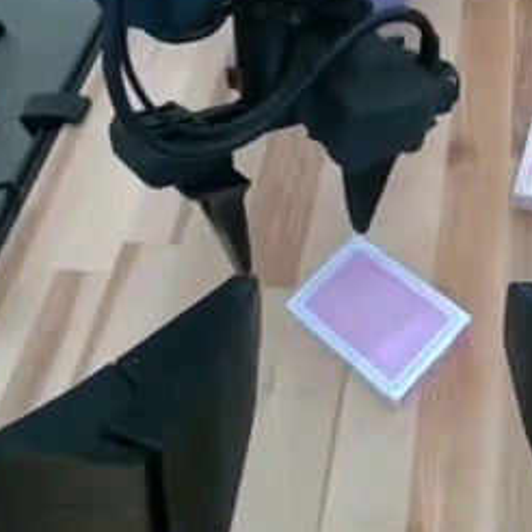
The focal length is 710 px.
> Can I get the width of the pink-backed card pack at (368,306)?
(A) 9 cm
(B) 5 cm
A
